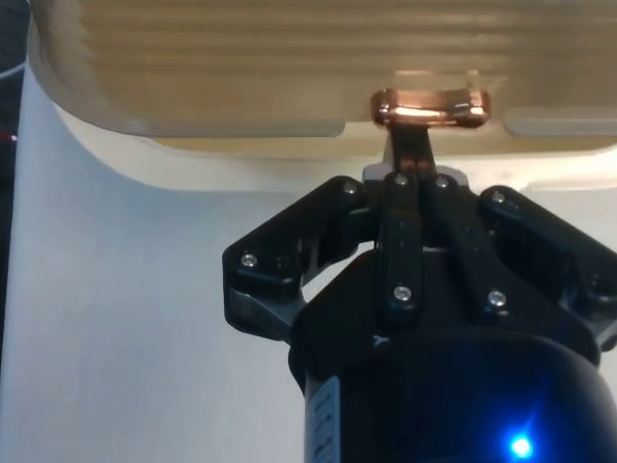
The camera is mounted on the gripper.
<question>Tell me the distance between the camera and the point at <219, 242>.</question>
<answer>488 mm</answer>
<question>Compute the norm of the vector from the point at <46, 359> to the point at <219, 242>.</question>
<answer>170 mm</answer>
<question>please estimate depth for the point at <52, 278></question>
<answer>494 mm</answer>
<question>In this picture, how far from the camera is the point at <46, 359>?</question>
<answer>506 mm</answer>
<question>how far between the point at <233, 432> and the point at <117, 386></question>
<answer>101 mm</answer>
